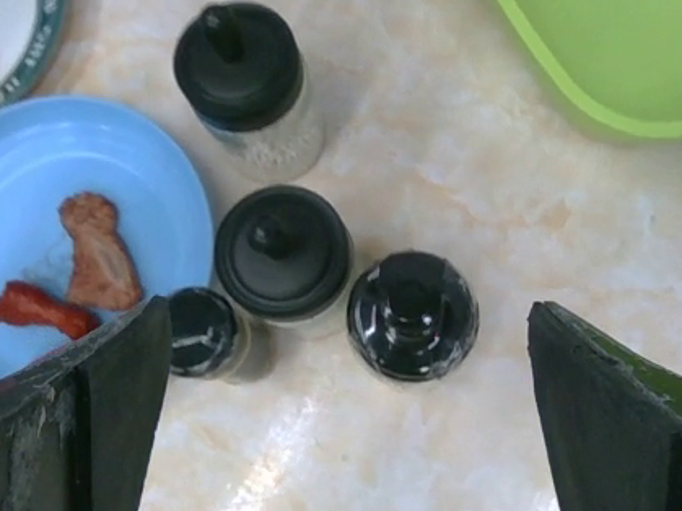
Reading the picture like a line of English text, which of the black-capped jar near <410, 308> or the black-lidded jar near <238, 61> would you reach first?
the black-lidded jar

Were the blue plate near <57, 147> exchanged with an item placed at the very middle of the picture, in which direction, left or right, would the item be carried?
left

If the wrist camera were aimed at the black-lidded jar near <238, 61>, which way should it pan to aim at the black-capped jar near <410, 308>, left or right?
right

